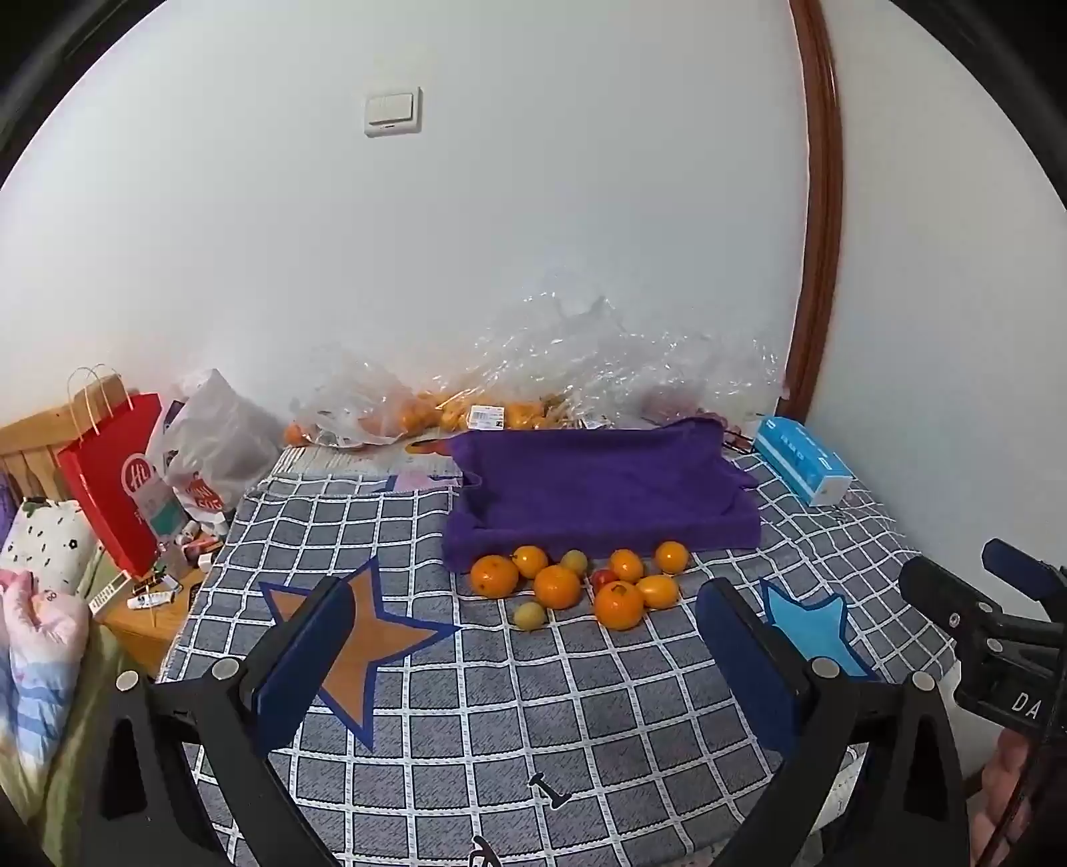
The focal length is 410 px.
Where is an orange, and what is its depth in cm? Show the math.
Position in the image: (494, 576)
Edges: (471, 576), (518, 576)
Span in the image = 518 − 471 = 47 px
True span ≈ 4.2 cm
Depth = focal length × true span / span in the image = 410 × 4.2 / 47 = 36.6 cm
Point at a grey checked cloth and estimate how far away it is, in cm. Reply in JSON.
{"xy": [631, 723], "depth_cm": 24.7}
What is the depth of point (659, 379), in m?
0.566
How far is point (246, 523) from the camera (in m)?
0.406
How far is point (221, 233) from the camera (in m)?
0.464
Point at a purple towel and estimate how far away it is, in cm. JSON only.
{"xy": [594, 492], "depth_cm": 49.4}
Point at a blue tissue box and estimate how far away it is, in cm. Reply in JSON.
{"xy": [809, 467], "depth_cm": 46.5}
